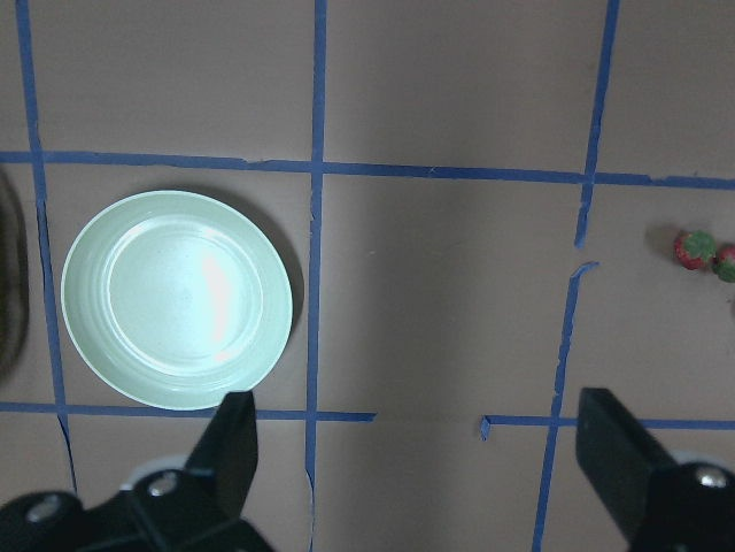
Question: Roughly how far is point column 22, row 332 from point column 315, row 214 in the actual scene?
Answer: About 29.1 cm

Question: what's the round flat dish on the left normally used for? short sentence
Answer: It's a plate, normally used for serving or eating food.

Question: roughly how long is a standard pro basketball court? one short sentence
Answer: An NBA court is about 28.7 metres (94 feet) long.

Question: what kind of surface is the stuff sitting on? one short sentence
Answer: It's a flat, plain grey-brown surface marked off with strips of tape in a grid.

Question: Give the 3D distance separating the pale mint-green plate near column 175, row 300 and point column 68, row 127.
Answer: About 16.9 cm

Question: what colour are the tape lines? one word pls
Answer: Blue

